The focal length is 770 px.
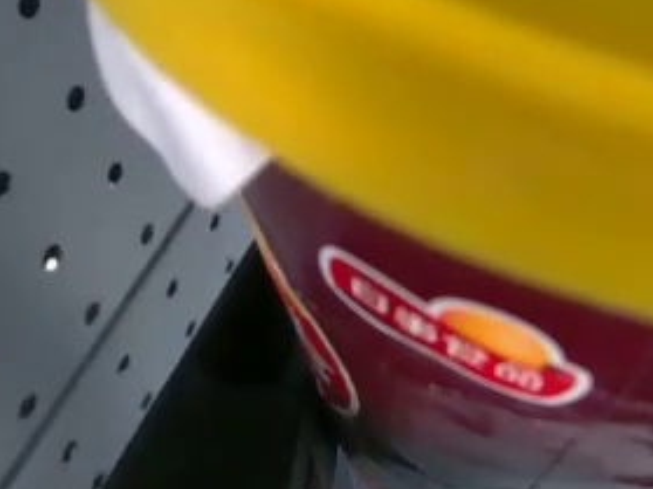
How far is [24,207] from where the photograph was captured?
0.161 meters

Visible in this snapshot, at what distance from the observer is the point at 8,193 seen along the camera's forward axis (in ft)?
0.512

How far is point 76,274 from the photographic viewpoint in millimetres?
183

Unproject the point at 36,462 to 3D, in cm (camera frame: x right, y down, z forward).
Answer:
(-6.3, 4.8, 18.7)

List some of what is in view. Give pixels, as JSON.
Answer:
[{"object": "chips can", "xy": [490, 396]}]

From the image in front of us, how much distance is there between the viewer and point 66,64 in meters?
0.161

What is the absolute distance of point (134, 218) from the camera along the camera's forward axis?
0.197 m

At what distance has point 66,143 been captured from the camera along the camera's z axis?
6.58 inches

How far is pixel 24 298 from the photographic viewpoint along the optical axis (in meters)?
0.169

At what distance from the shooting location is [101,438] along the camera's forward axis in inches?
8.28
